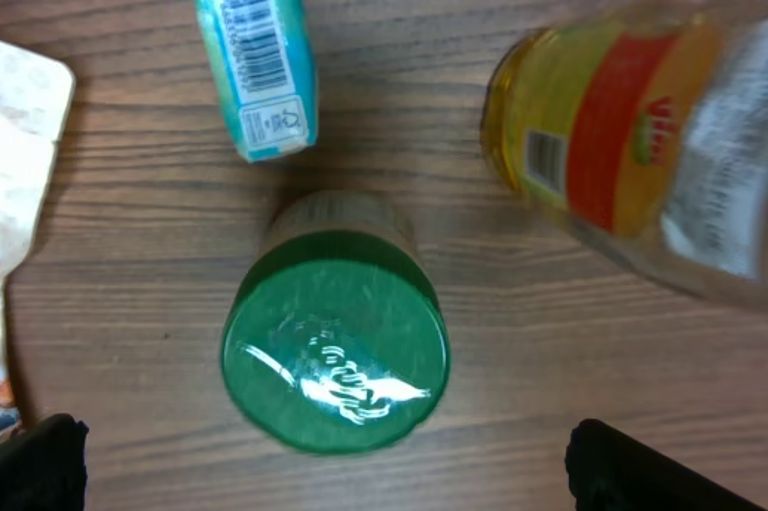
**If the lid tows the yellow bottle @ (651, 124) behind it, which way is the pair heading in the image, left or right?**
left

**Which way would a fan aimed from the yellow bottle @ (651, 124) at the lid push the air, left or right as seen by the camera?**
left

